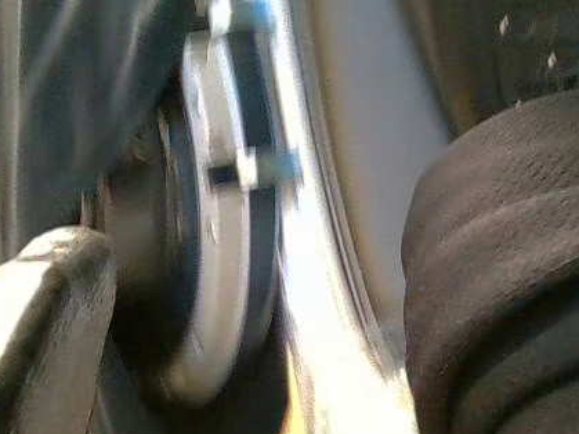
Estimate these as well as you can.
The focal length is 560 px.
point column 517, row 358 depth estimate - 3.0 in
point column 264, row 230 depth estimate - 11.9 in
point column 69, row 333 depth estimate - 2.8 in
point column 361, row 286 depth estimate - 10.9 in
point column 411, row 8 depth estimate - 11.8 in
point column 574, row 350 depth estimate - 2.7 in
